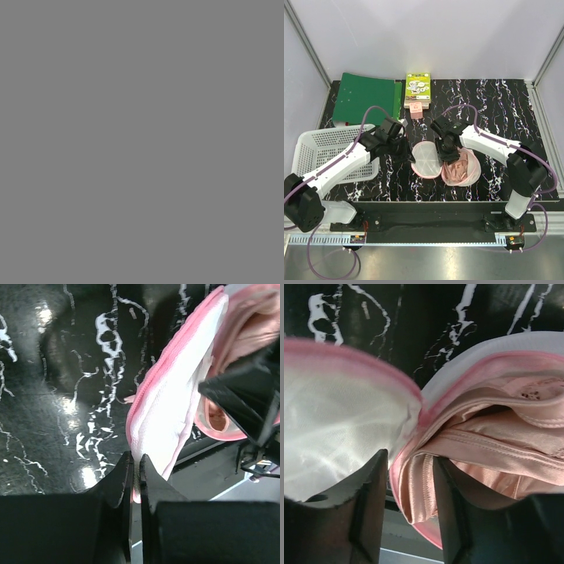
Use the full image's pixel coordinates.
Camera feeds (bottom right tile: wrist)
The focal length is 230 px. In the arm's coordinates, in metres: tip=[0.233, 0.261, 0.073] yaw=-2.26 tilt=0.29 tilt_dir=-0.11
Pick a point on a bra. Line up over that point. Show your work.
Bra: pixel (503, 441)
Where the gripper would land: (408, 456)
Gap right in the image ~ 0.054 m
Gap up in the image ~ 0.021 m
Image right, in the arm's axes = (cos(yaw), sin(yaw)) = (cos(-2.26), sin(-2.26)) = (-0.636, -0.772)
Image up, in the arm's axes = (-sin(yaw), cos(yaw)) = (0.772, -0.636)
Move = gap right * image right + gap up * image up = 0.054 * (-0.636, -0.772) + 0.021 * (0.772, -0.636) = (-0.018, -0.055) m
Goal = tip + move = (0.233, 0.261) + (-0.018, -0.055) = (0.215, 0.206) m
Length of the move = sqrt((-0.018)**2 + (-0.055)**2) = 0.058 m
Lined up before the move (within 0.02 m)? 0.058 >= 0.02, so no
